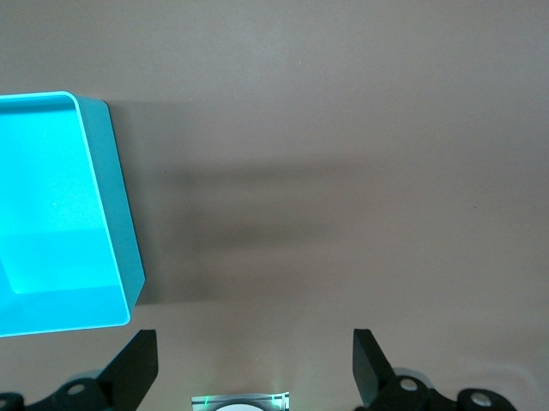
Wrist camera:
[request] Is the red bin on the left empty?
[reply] The bin is blue, not red.
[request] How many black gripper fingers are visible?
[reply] Two
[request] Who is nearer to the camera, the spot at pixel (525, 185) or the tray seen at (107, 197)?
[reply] the tray seen at (107, 197)
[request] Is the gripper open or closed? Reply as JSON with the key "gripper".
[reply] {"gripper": "open"}
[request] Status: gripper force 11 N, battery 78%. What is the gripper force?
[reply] The gripper force is 11 N.
